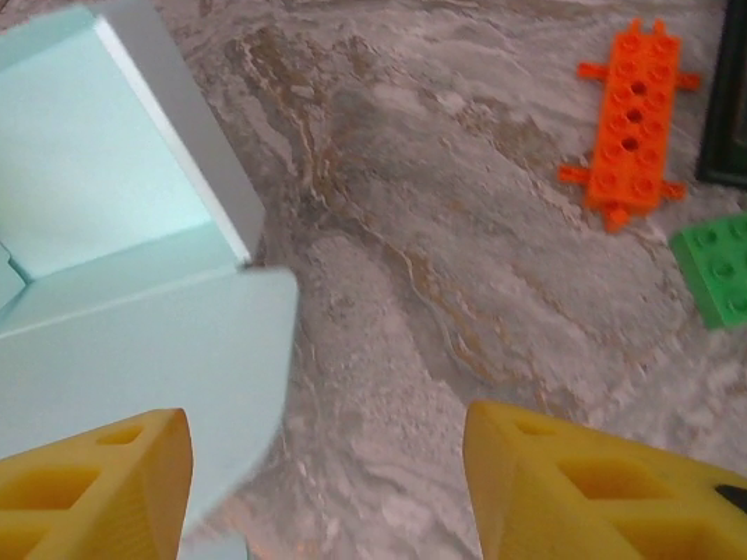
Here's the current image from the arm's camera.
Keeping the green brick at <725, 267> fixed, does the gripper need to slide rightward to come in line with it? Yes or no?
Yes.

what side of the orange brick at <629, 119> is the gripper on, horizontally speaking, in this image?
Left.

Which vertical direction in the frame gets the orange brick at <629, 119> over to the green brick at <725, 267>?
Down.

